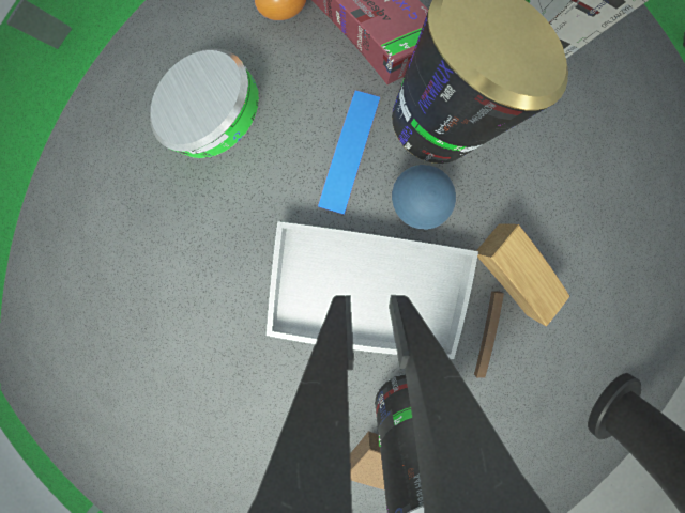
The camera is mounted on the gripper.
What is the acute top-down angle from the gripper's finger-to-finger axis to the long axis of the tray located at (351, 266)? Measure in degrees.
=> roughly 7 deg
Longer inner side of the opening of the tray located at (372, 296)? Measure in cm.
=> roughly 13 cm
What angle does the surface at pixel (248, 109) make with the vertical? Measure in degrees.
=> roughly 0 deg
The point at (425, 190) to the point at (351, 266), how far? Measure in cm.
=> roughly 8 cm
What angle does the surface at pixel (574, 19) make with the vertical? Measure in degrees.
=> roughly 0 deg
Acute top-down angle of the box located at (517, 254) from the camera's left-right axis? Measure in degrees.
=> roughly 43 deg
